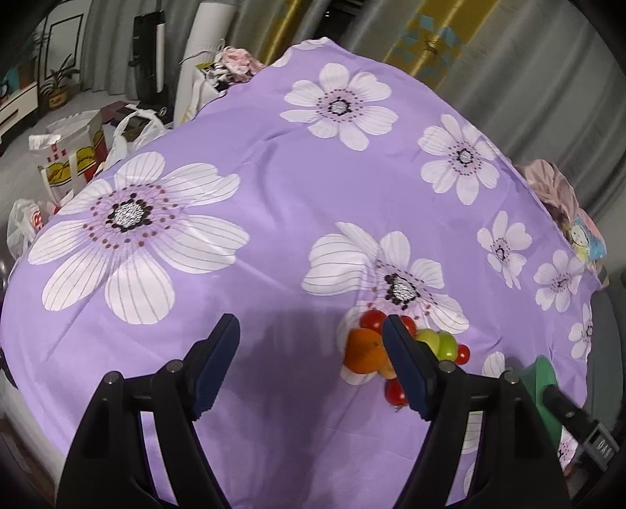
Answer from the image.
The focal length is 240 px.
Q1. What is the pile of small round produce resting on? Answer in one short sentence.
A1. The produce is resting on a cloth with a flower pattern.

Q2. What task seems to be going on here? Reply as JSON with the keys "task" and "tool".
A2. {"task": "reaching to pick up fruit or vegetables", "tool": "two-fingered gripper"}

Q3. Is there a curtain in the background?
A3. Yes, there is.

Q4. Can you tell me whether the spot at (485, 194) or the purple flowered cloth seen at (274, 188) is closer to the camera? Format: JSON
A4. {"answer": "purple flowered cloth seen at (274, 188)"}

